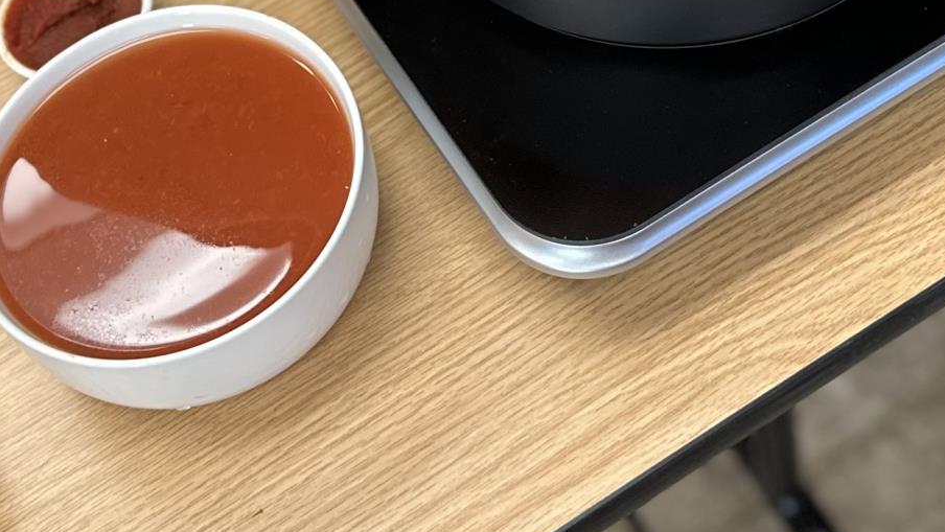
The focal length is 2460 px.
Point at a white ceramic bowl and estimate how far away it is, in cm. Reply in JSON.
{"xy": [236, 344], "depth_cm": 74.3}
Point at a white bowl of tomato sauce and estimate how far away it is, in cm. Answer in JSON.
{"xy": [175, 205], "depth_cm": 78.2}
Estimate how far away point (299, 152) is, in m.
0.786
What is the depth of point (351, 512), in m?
0.756
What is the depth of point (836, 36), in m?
0.778
